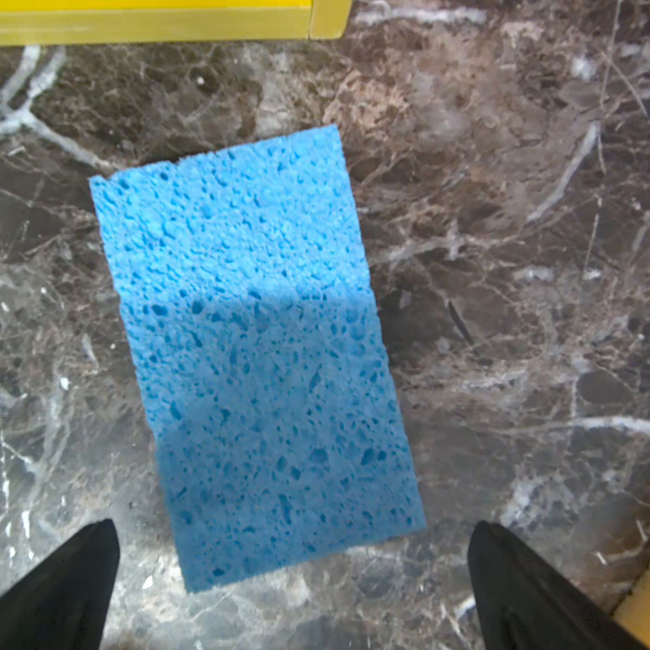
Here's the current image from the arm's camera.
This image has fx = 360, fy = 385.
Prompt: Determine whether the blue sponge @ (253, 348) is within 2.4 cm of the end-effector fingertips.
Response: No

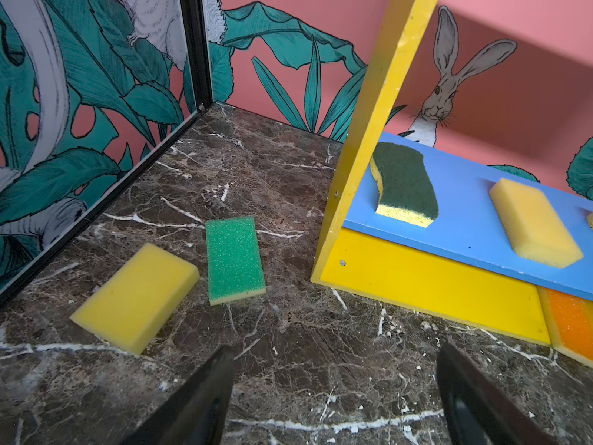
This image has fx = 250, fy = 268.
Prompt: Determine whether the yellow sponge @ (137, 294) is within 13 cm of the end-effector fingertips.
Response: No

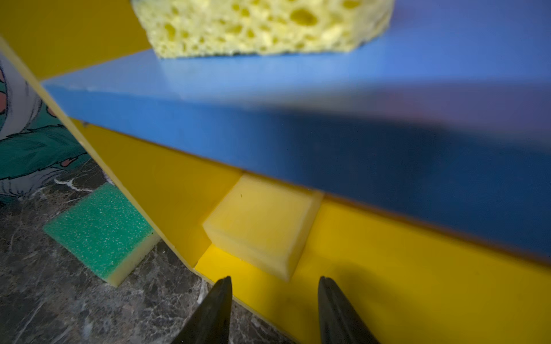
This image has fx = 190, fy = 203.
Prompt: Determine whether the yellow sponge is within 3 cm of the end-effector fingertips.
Response: No

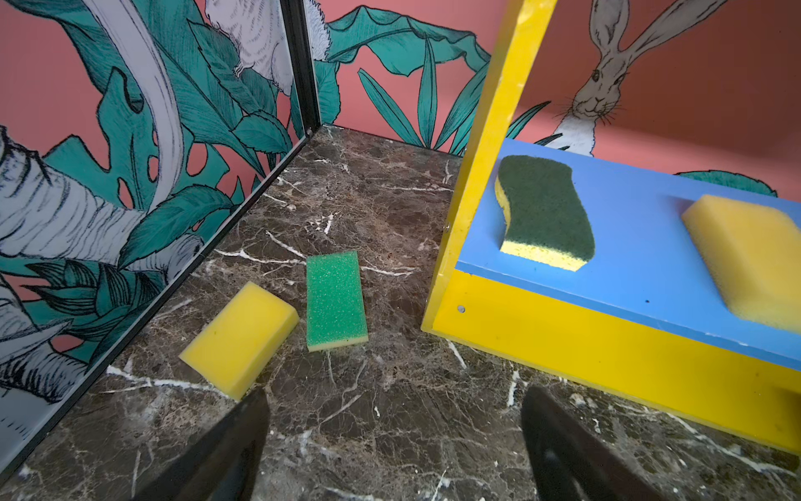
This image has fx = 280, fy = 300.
Prompt: Determine whether the yellow sponge @ (240, 338) is within 59 cm of the end-effector fingertips.
Response: Yes

